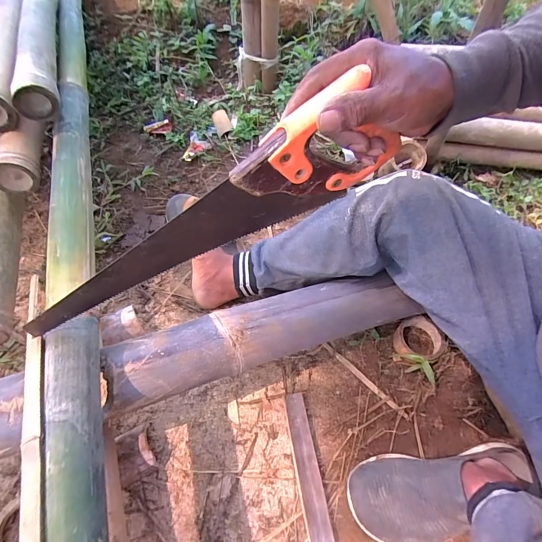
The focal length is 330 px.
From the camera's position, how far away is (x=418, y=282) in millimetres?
471

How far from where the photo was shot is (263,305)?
1.668ft

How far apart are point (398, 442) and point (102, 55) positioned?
148.2 cm

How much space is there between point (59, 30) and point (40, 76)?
0.335 m

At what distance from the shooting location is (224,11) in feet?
3.879

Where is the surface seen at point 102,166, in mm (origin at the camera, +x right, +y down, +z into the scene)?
(-490, -303, 945)

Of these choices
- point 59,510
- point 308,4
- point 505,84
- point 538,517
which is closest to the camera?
point 505,84

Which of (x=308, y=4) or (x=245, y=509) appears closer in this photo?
(x=245, y=509)

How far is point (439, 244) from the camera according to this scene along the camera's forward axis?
0.450 metres

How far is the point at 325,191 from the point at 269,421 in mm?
399

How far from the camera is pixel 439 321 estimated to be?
1.525 feet

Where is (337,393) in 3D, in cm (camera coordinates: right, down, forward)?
(11.8, 21.6, 57.5)

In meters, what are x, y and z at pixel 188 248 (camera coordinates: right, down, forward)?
(-0.090, -0.024, 0.351)

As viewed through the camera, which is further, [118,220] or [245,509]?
[118,220]

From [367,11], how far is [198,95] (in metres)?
0.607

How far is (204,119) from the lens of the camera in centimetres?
105.5

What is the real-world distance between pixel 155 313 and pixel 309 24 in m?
1.092

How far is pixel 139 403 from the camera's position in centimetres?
43.4

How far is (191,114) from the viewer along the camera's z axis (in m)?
1.074

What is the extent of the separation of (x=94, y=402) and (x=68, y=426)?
33mm

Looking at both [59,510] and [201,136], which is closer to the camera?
[59,510]

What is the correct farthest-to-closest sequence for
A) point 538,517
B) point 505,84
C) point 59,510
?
point 538,517 > point 59,510 > point 505,84

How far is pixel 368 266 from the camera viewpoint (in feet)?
1.742
